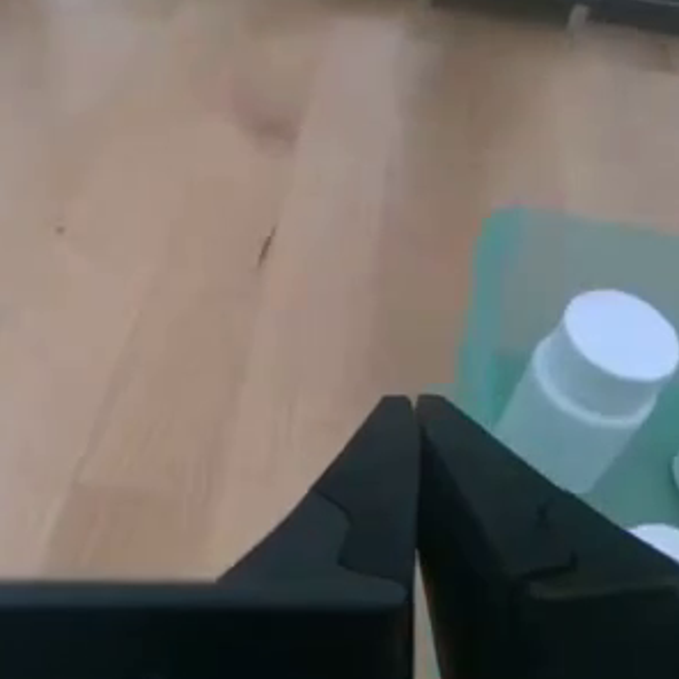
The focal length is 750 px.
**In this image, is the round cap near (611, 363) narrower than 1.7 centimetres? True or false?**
false

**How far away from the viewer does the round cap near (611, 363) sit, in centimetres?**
Depth: 21.3 centimetres.

